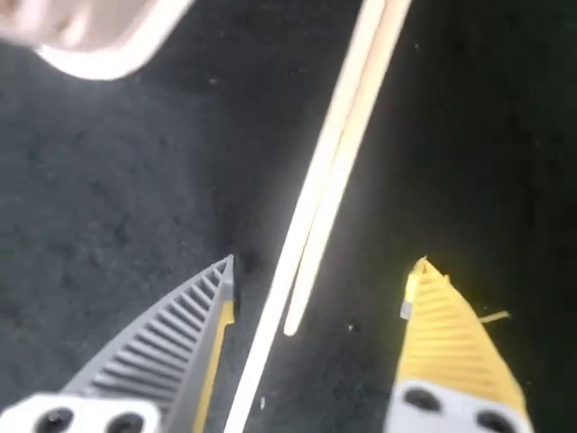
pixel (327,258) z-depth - 131 mm.
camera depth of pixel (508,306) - 130 mm.
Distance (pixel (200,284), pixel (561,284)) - 110 mm.
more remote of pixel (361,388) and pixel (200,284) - Pixel (361,388).
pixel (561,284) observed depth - 127 mm.
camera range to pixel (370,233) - 129 mm.
